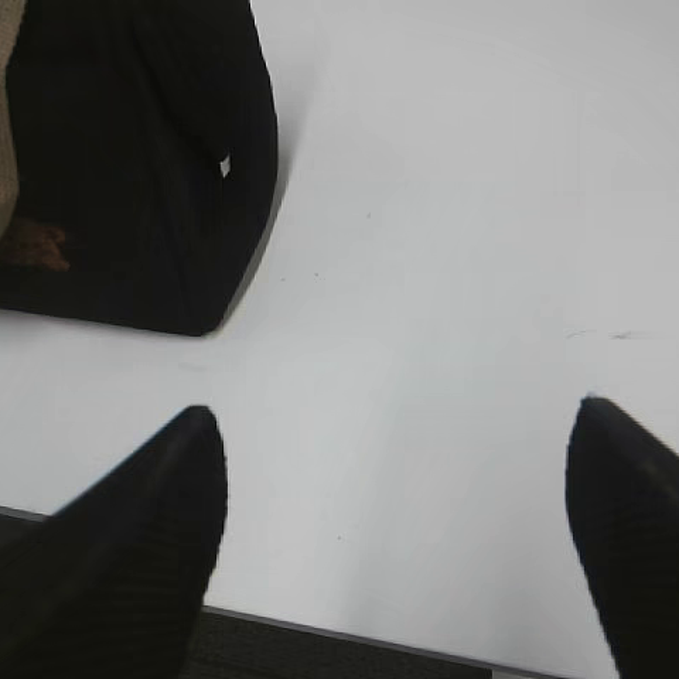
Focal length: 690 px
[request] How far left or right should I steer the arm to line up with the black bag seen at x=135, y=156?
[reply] Left: 10.9 cm.
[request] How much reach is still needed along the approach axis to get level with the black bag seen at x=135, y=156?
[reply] ~20.1 cm.
